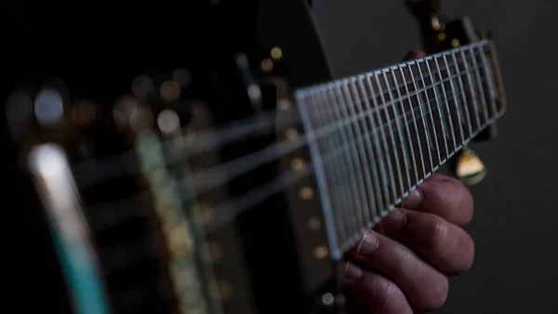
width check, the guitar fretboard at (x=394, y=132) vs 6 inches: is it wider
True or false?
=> False
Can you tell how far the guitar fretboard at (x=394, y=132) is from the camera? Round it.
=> 40 centimeters
